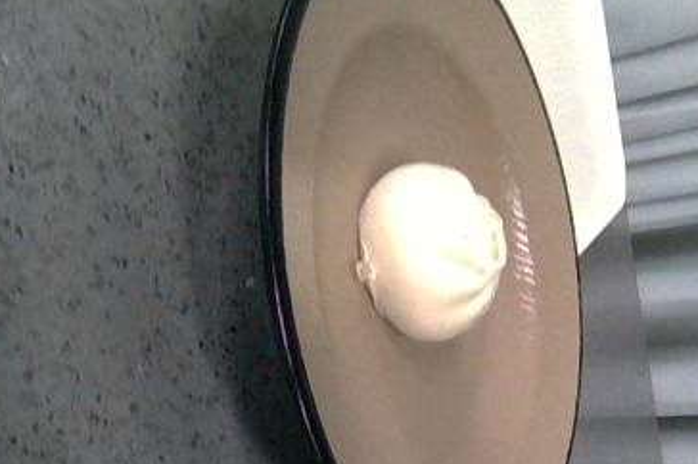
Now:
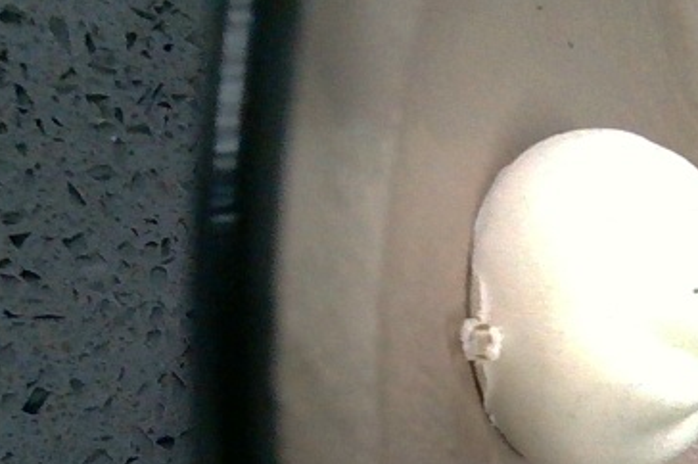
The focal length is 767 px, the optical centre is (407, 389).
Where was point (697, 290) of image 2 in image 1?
[464, 237]
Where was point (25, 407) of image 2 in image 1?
[176, 313]
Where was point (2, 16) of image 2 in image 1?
[151, 154]
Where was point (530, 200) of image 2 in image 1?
[382, 203]
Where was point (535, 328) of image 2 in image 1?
[391, 262]
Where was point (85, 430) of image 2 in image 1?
[197, 323]
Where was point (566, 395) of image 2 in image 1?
[409, 291]
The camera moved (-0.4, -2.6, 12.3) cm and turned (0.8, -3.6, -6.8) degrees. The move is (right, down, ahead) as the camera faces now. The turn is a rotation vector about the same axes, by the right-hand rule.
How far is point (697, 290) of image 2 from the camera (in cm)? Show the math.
Same point in image 1: (464, 237)
Lens distortion: small
With the camera's turn undone = (464, 237) rotated by (-0.8, 3.6, 6.8) degrees = (530, 258)
Shift in x = 530 - 697 = -167 px
Pixels from centre = 530 - 407 = 123 px
Depth = (focal length * move right - pixels from centre * move ahead) / shift = (767 * (-0.4) - 123 * 12.3) / (-167) = (-306.8 - 1512.9) / (-167) = -1819.7 / (-167) = 10.9 cm
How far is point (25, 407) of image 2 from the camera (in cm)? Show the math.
Same point in image 1: (176, 313)
Lens distortion: small
With the camera's turn undone = (176, 313) rotated by (-0.8, 3.6, 6.8) degrees = (238, 301)
Shift in x = 238 - 25 = 213 px
Pixels from centre = 238 - 407 = -169 px
Depth = (focal length * move right - pixels from centre * move ahead) / shift = (767 * (-0.4) - (-169) * 12.3) / 213 = (-306.8 - (-2078.7)) / 213 = 1771.9 / 213 = 8.3 cm
